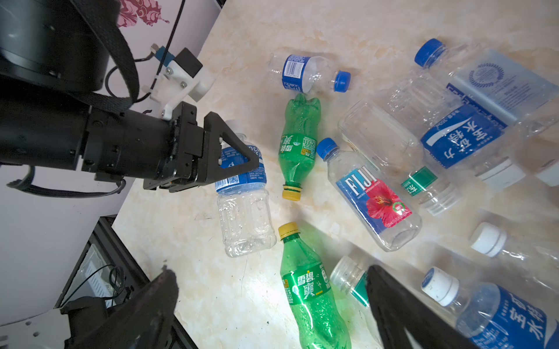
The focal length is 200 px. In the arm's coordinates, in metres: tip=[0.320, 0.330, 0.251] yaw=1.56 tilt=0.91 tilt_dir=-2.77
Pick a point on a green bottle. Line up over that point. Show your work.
Green bottle: at (323, 329)
Going straight down, the gripper lands at: (336, 253)
Error right in the picture ≈ -0.018 m
Error up in the picture ≈ -0.076 m
Picture right, in the arm's axes = (cos(yaw), sin(yaw)) = (cos(1.56), sin(1.56)) = (0.011, 1.000)
Picture up, in the arm's axes = (-sin(yaw), cos(yaw)) = (-1.000, 0.011)
Move = error right * picture right + error up * picture up = -0.018 * (0.011, 1.000) + (-0.076) * (-1.000, 0.011) = (0.076, -0.019) m
Target = tip + move = (0.320, 0.330) + (0.076, -0.019) = (0.396, 0.311) m
Distance to move = sqrt(0.076^2 + (-0.019)^2) = 0.078 m
Lined up before the move (within 0.02 m)? 0.078 >= 0.02, so no
